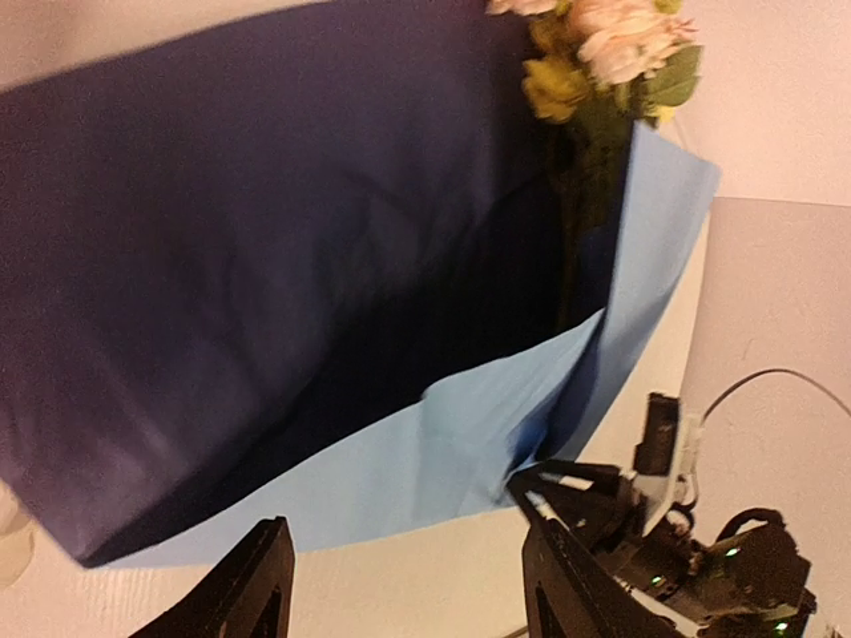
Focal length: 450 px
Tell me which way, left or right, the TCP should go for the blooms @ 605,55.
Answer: right
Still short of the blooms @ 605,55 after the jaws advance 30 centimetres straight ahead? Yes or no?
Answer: no
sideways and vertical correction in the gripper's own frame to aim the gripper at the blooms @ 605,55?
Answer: right: 11.7 centimetres, up: 13.0 centimetres
